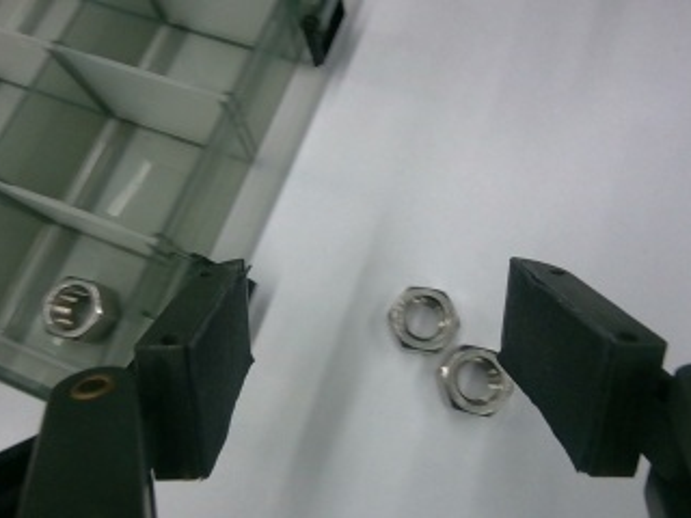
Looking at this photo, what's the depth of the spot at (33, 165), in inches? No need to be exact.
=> 6 inches
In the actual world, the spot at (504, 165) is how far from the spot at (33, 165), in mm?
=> 170 millimeters
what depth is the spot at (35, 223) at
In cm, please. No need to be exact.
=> 17 centimeters
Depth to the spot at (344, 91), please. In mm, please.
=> 191 millimeters
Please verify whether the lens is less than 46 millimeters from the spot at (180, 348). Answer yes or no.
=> no
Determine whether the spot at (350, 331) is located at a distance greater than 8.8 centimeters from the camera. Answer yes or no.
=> yes
